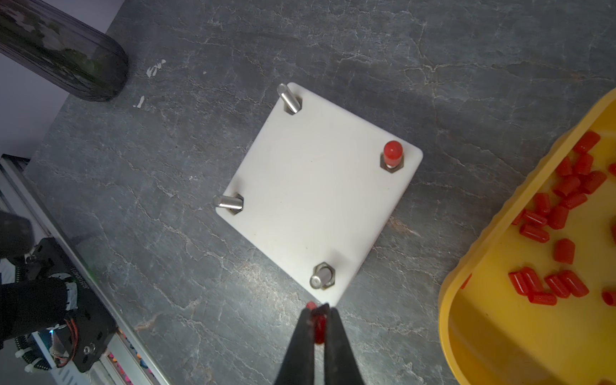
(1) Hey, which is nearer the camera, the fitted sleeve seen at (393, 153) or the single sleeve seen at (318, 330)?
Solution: The single sleeve.
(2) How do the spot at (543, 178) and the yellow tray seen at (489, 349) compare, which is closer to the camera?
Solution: The spot at (543, 178).
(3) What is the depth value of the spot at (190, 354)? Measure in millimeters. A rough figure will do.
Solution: About 296 millimeters.
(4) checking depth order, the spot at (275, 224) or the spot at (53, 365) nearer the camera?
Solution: The spot at (275, 224).
